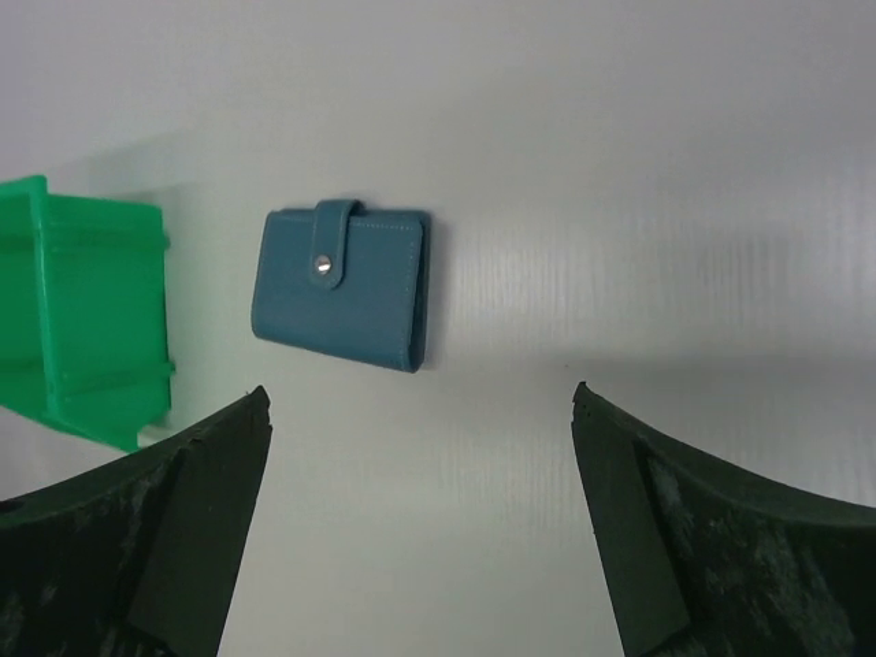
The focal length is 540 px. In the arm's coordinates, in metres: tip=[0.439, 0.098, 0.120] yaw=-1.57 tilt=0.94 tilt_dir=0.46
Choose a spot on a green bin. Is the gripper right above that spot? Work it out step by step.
Green bin: at (86, 368)
Going straight down, the gripper lands at: (552, 362)
Error right in the picture ~ -0.276 m
Error up in the picture ~ -0.011 m
Picture right, in the arm's axes = (cos(yaw), sin(yaw)) = (cos(-1.57), sin(-1.57)) = (0.001, -1.000)
Picture up, in the arm's axes = (-sin(yaw), cos(yaw)) = (1.000, 0.001)
Move = error right * picture right + error up * picture up = -0.276 * (0.001, -1.000) + (-0.011) * (1.000, 0.001) = (-0.011, 0.276) m
New position = tip + move = (0.439, 0.098) + (-0.011, 0.276) = (0.428, 0.374) m
Length of the move = sqrt((-0.011)**2 + 0.276**2) = 0.276 m
Lined up (within 0.02 m)? 0.276 >= 0.02, so no
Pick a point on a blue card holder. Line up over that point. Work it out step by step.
Blue card holder: at (342, 281)
Going straight down, the gripper lands at: (552, 362)
Error right in the picture ~ -0.104 m
Error up in the picture ~ 0.038 m
Picture right, in the arm's axes = (cos(yaw), sin(yaw)) = (cos(-1.57), sin(-1.57)) = (0.001, -1.000)
Picture up, in the arm's axes = (-sin(yaw), cos(yaw)) = (1.000, 0.001)
Move = error right * picture right + error up * picture up = -0.104 * (0.001, -1.000) + 0.038 * (1.000, 0.001) = (0.038, 0.104) m
New position = tip + move = (0.439, 0.098) + (0.038, 0.104) = (0.477, 0.202) m
Length of the move = sqrt(0.038**2 + 0.104**2) = 0.111 m
Lined up before moving (within 0.02 m)? 0.111 >= 0.02, so no
